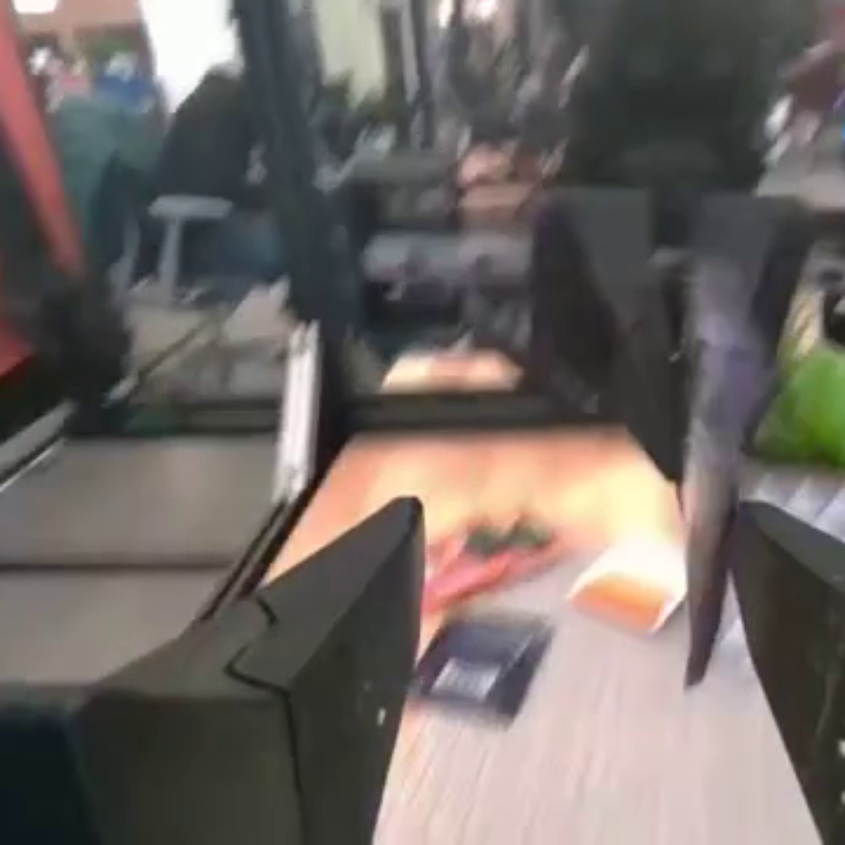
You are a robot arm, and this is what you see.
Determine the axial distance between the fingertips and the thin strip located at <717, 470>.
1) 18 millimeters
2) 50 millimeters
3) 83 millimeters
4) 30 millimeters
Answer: 2
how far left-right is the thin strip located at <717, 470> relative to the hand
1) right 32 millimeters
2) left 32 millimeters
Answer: 1
